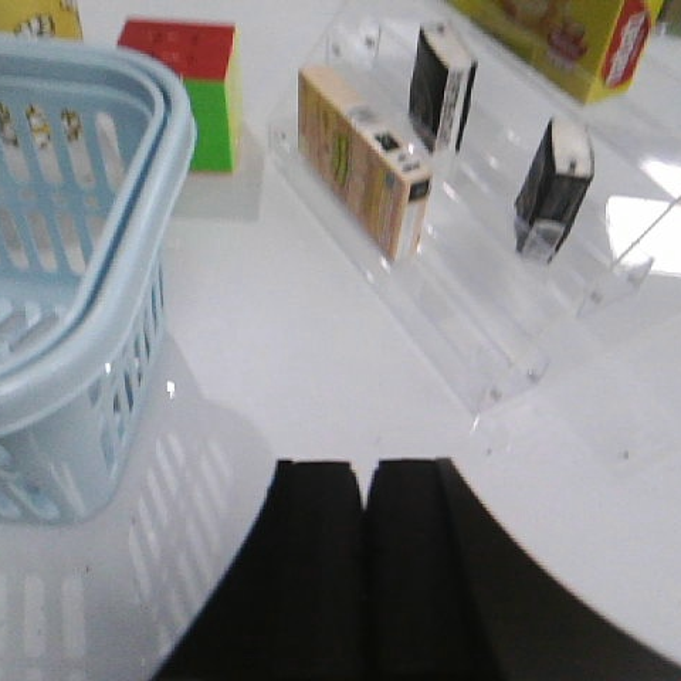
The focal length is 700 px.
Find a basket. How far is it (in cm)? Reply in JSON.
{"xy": [46, 149], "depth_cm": 40.3}
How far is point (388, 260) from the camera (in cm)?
53.6
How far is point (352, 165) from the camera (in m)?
0.522
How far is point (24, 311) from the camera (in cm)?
47.0
